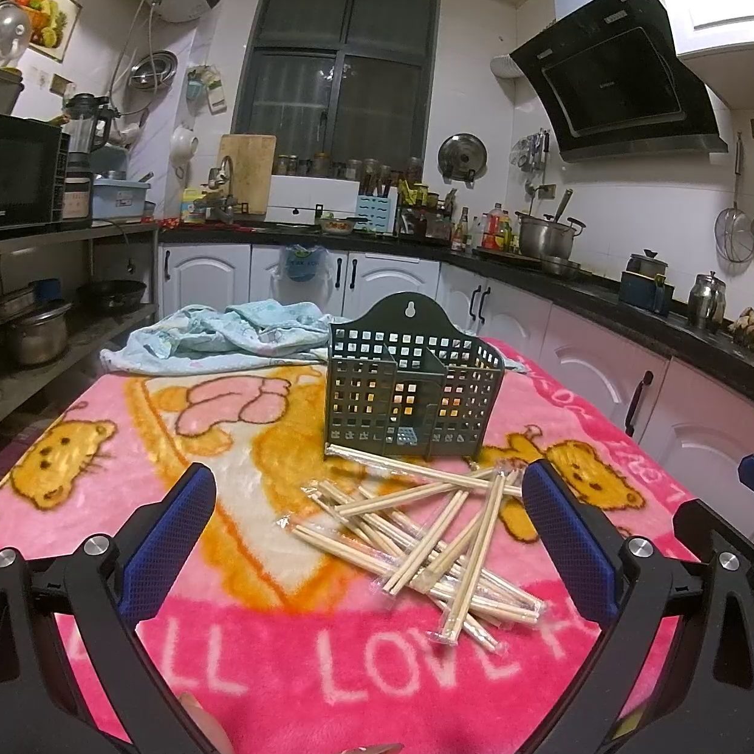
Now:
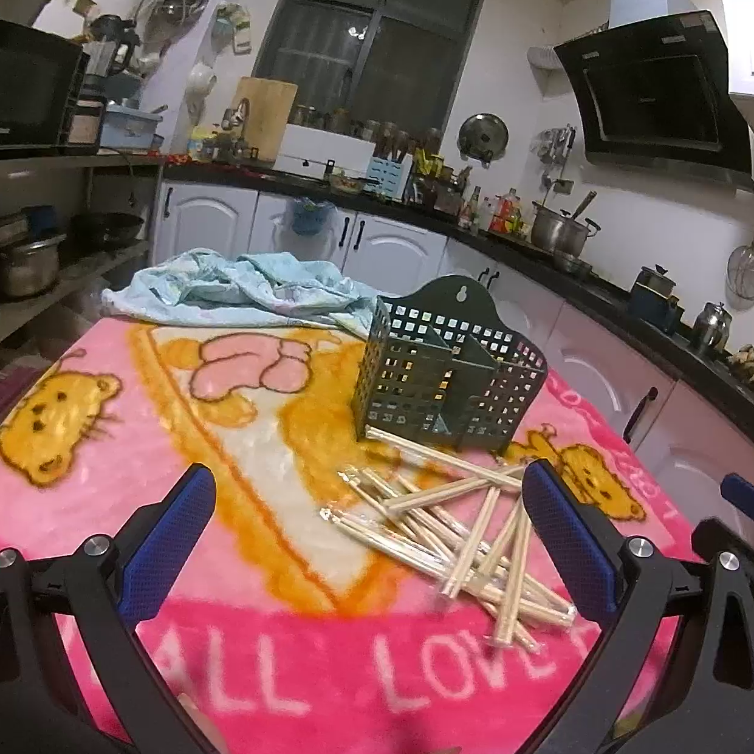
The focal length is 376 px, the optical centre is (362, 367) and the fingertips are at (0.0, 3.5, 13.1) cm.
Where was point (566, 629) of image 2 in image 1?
[533, 626]
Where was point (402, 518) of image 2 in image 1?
[357, 524]
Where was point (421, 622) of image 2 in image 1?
[368, 619]
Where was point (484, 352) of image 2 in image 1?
[441, 361]
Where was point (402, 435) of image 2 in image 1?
[366, 449]
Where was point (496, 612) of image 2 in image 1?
[448, 609]
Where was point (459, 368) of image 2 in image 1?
[420, 380]
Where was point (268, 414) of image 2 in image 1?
[244, 443]
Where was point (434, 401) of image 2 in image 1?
[395, 415]
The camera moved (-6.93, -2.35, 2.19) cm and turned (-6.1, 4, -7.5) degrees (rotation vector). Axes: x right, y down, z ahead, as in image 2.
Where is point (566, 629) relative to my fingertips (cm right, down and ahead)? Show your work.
Same point in image 1: (533, 626)
Lens distortion: too large to triangulate
Estimated depth ≈ 20.0 cm
Right of the camera ≈ 15.4 cm
Down from the camera ≈ 19.8 cm
Offset = (right, down, depth) - fingertips = (15.4, 19.8, 20.0) - (0.0, 3.5, 13.1) = (15.4, 16.3, 6.9) cm
If I closed now, would that point be between the fingertips? no
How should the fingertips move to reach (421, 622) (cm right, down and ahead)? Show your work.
Same point in image 1: (368, 619)
Lens distortion: too large to triangulate
Estimated depth ≈ 19.8 cm
Right of the camera ≈ 3.7 cm
Down from the camera ≈ 16.4 cm
Offset = (right, down, depth) - fingertips = (3.7, 16.4, 19.8) - (0.0, 3.5, 13.1) = (3.7, 12.9, 6.7) cm
If I closed now, would that point be between the fingertips? no
